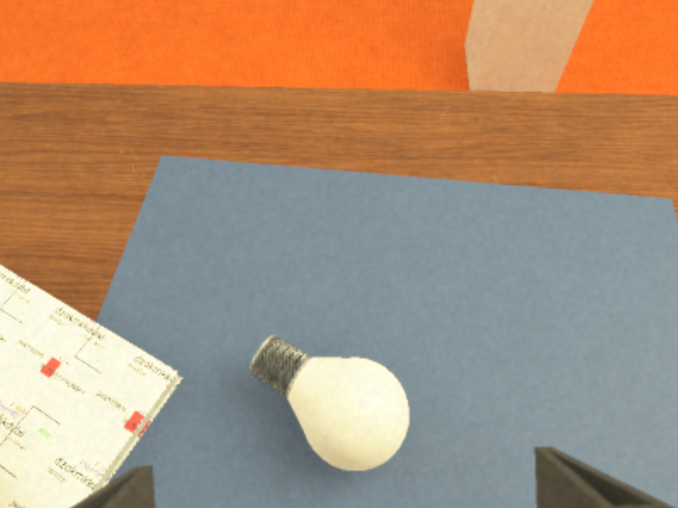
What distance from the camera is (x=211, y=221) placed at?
36.7 cm

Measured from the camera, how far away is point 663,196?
37.1 centimetres

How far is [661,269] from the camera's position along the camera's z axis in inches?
13.48

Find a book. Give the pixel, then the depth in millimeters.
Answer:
[22, 406], 293 millimeters

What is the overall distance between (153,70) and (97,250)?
60.67 inches

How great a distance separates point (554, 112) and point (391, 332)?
22.6 centimetres

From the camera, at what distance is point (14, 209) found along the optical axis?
0.375 metres

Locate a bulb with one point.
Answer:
(337, 403)

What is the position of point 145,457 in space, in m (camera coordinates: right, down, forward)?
(-0.105, 0.110, 0.289)

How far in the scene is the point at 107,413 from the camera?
0.290 m

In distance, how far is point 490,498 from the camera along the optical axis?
0.277 m

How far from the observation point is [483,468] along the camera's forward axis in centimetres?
28.5

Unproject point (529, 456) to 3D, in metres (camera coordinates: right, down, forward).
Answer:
(0.100, 0.107, 0.287)

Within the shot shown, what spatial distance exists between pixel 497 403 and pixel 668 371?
10.1cm

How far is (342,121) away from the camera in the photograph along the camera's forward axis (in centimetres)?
41.3

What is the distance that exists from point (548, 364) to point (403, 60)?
1561mm
